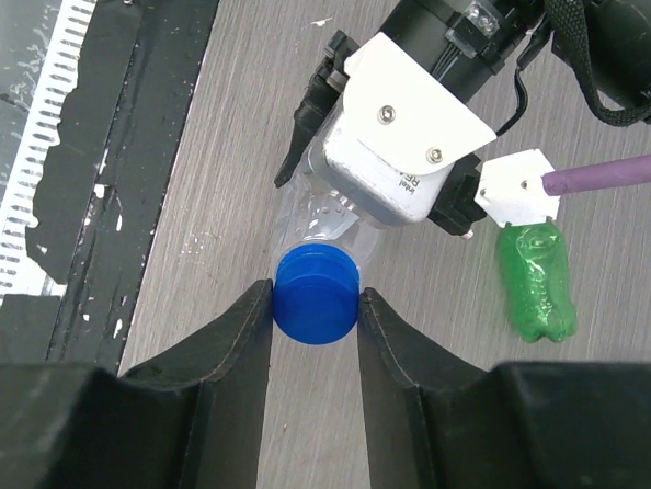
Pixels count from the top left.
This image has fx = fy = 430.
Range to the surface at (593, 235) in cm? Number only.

49.7

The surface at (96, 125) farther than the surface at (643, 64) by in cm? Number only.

22.6

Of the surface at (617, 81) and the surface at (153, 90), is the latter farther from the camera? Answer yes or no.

yes

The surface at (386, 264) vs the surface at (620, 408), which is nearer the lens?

surface at (620, 408)

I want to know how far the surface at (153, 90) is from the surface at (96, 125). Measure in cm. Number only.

6.0

